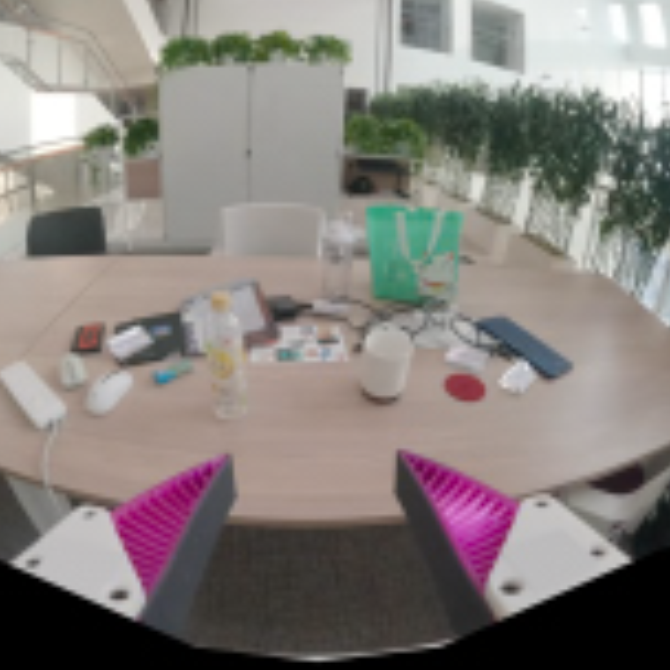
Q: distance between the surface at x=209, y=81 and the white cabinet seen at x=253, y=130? About 2.0 ft.
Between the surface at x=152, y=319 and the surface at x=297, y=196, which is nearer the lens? The surface at x=152, y=319.
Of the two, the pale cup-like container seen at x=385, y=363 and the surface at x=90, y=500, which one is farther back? The pale cup-like container seen at x=385, y=363.
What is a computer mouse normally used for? It is used to move the pointer and click on things on a computer.
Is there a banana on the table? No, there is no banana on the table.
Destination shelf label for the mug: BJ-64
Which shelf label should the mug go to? The mug should go to shelf BJ-64.
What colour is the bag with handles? The bag is green.
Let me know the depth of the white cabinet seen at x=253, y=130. About 9.4 ft.
